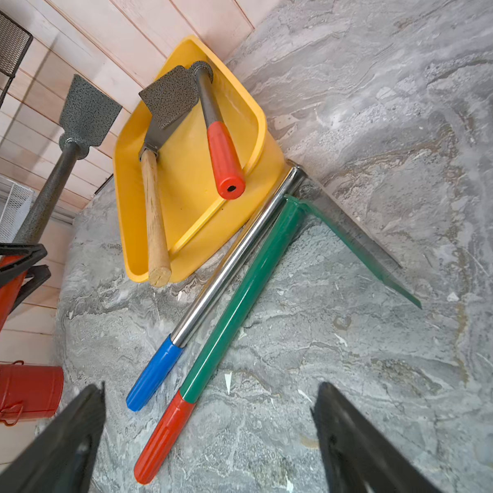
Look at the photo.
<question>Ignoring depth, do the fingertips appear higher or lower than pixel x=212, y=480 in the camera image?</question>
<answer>higher</answer>
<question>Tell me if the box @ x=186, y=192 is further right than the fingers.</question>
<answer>no</answer>
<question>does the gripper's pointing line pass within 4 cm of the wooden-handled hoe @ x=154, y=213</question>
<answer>no</answer>
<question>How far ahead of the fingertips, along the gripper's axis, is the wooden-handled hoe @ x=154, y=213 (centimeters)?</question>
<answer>27.5</answer>
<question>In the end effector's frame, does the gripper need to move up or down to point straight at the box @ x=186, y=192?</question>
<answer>down</answer>
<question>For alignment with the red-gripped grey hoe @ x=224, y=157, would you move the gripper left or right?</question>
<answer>right</answer>
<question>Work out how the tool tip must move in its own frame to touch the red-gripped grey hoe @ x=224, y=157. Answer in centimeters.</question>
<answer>right 1.0, up 4.0 and forward 19.5</answer>
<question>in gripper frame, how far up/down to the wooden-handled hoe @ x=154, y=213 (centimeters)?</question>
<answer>down 4.1</answer>
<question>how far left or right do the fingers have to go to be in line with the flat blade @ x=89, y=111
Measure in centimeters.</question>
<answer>left 19.0</answer>
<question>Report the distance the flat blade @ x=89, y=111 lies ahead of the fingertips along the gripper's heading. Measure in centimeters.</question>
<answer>40.2</answer>
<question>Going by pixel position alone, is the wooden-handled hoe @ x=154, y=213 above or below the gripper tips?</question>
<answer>above</answer>
